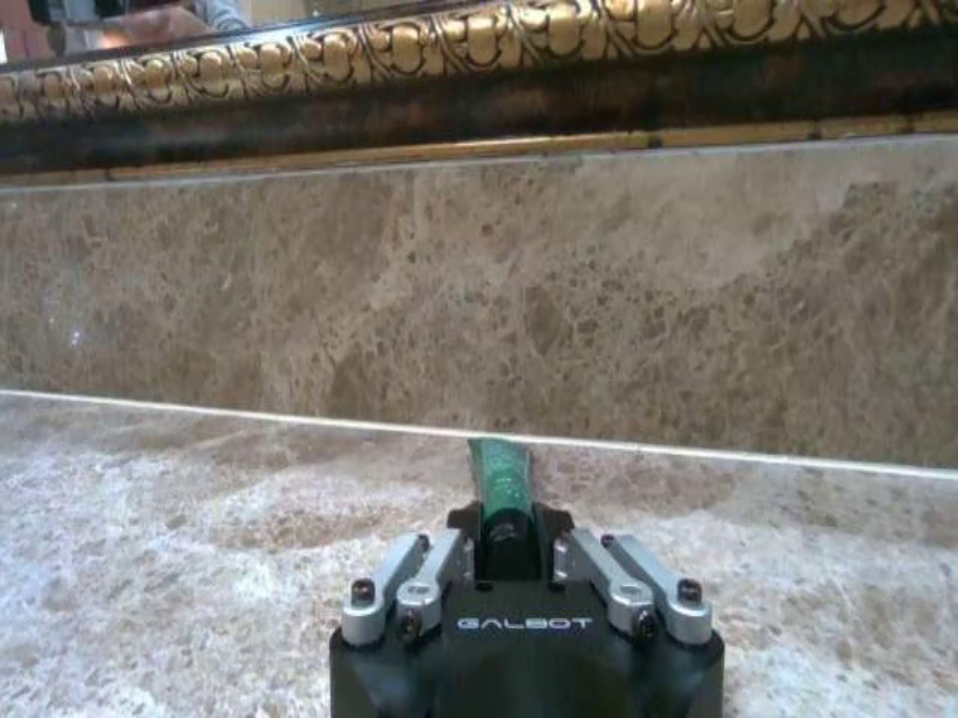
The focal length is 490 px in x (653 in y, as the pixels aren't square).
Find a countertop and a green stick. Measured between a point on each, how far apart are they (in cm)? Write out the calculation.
Countertop: pixel (180, 537), depth ≈ 24.5 cm
Green stick: pixel (500, 476), depth ≈ 23.0 cm
Difference in the image plane ≈ 16.3 cm
Depth difference = 24.5 - 23.0 = 1.5 cm
Distance = √(difference in the image plane² + depth difference²) = √(16.3² + 1.5²) = 16.4 cm
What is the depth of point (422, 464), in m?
0.283
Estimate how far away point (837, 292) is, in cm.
23.6
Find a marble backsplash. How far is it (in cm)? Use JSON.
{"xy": [479, 298], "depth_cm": 28.1}
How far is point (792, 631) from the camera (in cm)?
18.0
